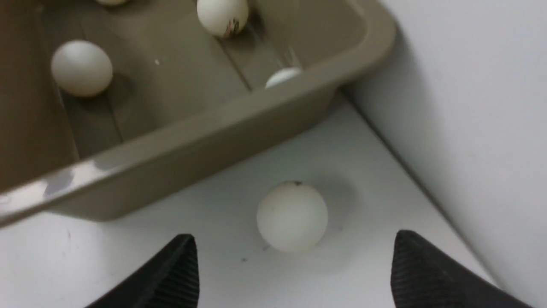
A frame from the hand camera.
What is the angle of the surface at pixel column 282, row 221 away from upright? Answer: About 56 deg.
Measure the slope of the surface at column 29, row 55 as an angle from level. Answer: About 76 deg.
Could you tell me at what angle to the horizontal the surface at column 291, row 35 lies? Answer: About 84 deg.
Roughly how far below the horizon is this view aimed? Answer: About 58 deg.
